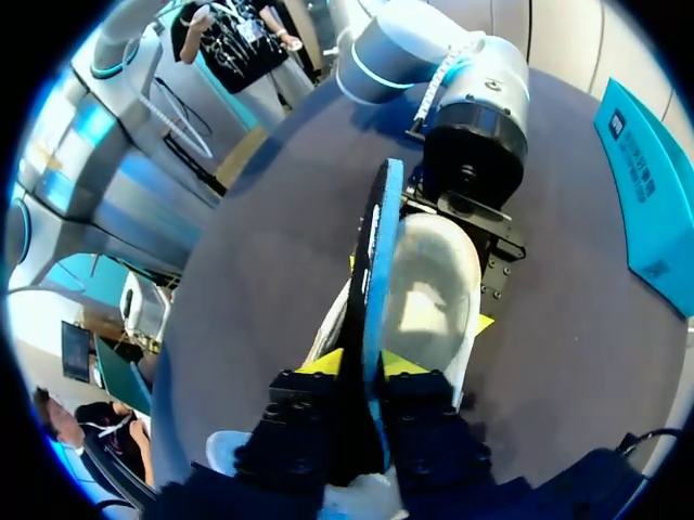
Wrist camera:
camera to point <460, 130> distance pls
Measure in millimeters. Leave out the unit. 99
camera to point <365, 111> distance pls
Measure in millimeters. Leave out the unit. 326
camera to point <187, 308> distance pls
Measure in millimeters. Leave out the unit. 282
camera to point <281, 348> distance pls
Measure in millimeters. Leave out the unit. 225
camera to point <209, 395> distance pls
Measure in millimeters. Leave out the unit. 225
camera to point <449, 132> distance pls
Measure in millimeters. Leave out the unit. 104
